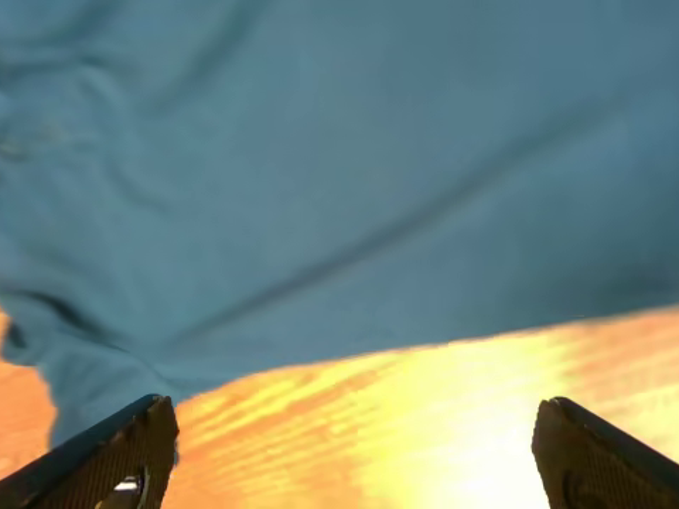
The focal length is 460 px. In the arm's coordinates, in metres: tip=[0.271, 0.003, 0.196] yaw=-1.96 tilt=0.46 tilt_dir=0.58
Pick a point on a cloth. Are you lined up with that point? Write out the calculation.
Cloth: pixel (265, 184)
Where the gripper would land: (481, 257)
Error right in the image ≈ -0.154 m
Error up in the image ≈ 0.042 m
Image right, in the arm's axes = (cos(yaw), sin(yaw)) = (cos(-1.96), sin(-1.96)) = (-0.379, -0.925)
Image up, in the arm's axes = (-sin(yaw), cos(yaw)) = (0.925, -0.379)
Move = error right × image right + error up × image up = -0.154 × (-0.379, -0.925) + 0.042 × (0.925, -0.379) = (0.097, 0.127) m
Goal = tip + move = (0.271, 0.003) + (0.097, 0.127) = (0.368, 0.130) m
Length of the move = √(0.097² + 0.127²) = 0.160 m
Lined up (within 0.02 m)? 0.160 ≥ 0.02, so no
